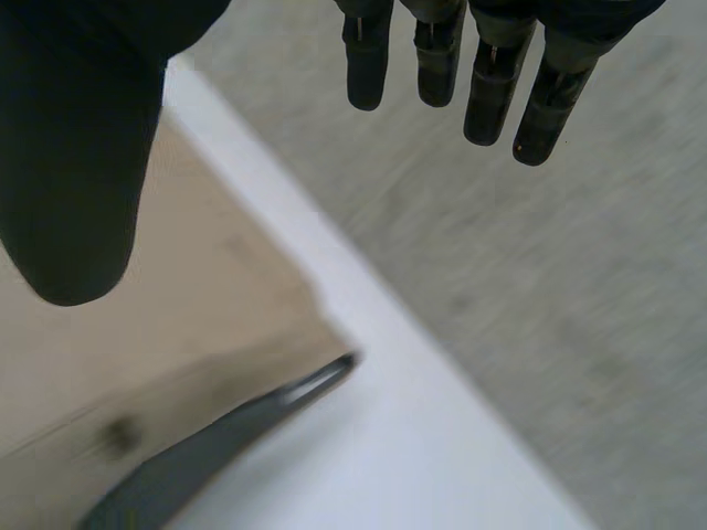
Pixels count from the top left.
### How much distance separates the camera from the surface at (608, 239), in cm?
54.6

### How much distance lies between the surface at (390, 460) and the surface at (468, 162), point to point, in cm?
41.3

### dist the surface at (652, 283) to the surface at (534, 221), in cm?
15.7

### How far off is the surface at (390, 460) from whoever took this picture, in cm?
42.3

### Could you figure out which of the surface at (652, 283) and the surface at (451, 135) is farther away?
surface at (451, 135)

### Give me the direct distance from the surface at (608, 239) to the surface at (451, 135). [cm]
25.2

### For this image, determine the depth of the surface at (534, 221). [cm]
58.6

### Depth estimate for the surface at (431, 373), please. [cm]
57.8

